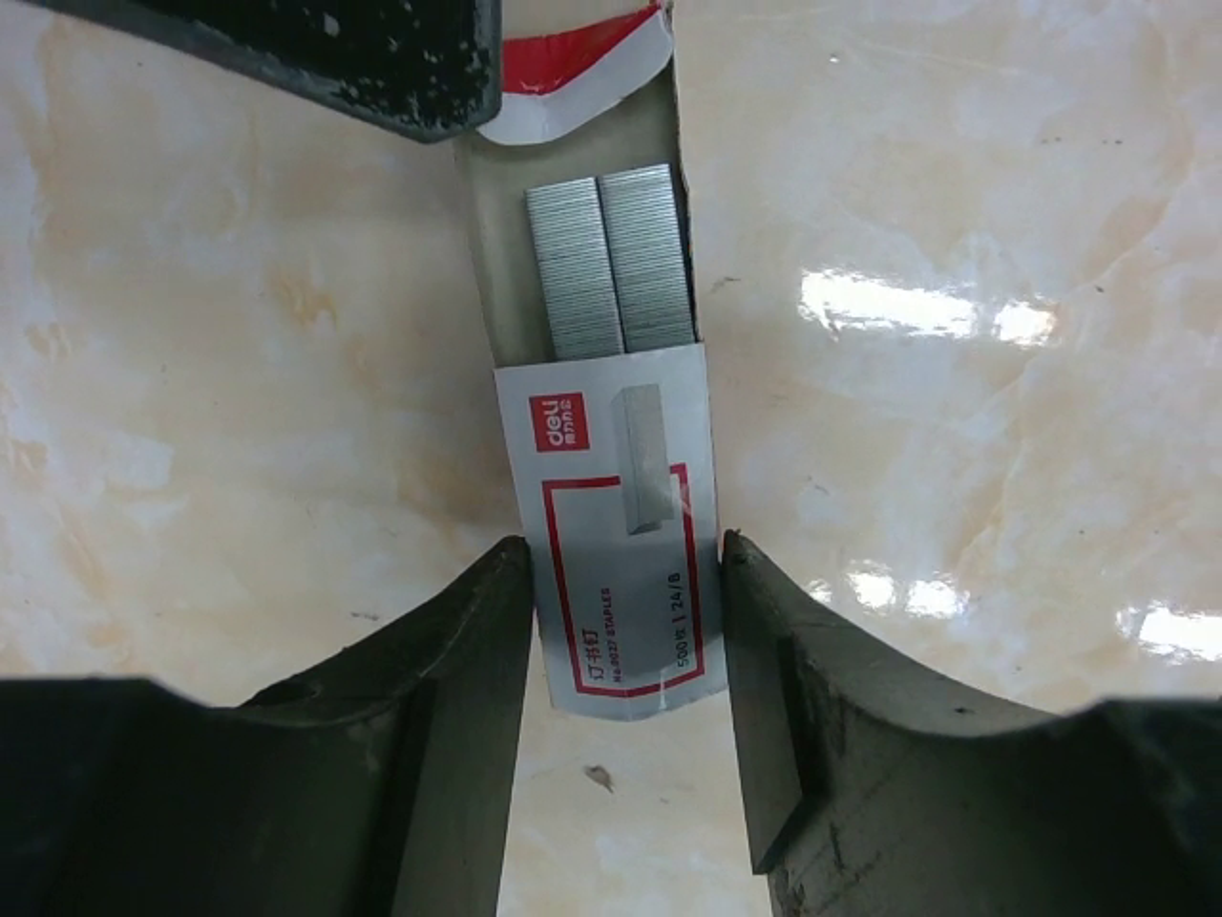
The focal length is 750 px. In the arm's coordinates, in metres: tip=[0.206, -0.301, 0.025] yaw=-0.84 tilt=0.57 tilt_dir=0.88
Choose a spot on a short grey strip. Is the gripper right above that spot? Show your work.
Short grey strip: at (566, 218)
Going straight down, the gripper lands at: (625, 555)
Error right in the picture: about -0.008 m
Error up in the picture: about 0.064 m
Picture right, in the arm's axes = (cos(yaw), sin(yaw)) = (cos(-0.84), sin(-0.84)) = (0.667, -0.745)
Picture up, in the arm's axes = (-sin(yaw), cos(yaw)) = (0.745, 0.667)
Move = error right * picture right + error up * picture up = -0.008 * (0.667, -0.745) + 0.064 * (0.745, 0.667) = (0.042, 0.049) m
New position = tip + move = (0.206, -0.301) + (0.042, 0.049) = (0.248, -0.252) m
Length of the move = sqrt(0.042^2 + 0.049^2) = 0.065 m
Lined up (within 0.02 m)? 0.065 >= 0.02, so no
